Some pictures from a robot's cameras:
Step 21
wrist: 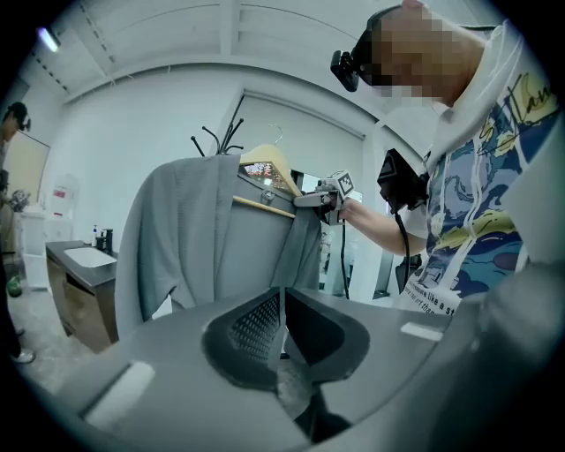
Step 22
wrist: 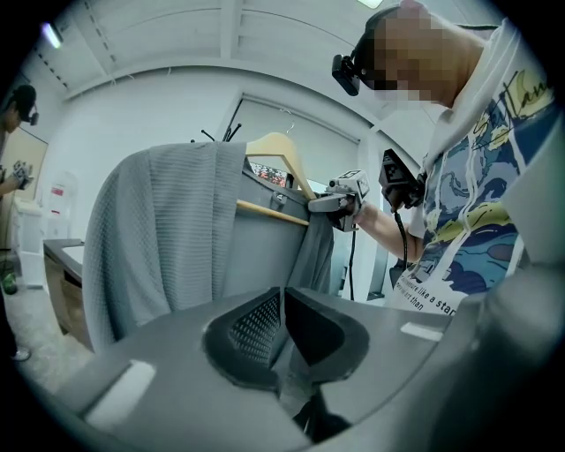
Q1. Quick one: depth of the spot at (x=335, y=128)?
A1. 1.36 metres

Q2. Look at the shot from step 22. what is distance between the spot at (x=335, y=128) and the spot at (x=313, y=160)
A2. 0.59 metres

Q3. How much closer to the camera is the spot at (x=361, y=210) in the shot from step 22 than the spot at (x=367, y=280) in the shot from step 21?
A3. 0.85 metres

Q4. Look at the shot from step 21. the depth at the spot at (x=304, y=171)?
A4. 1.20 metres

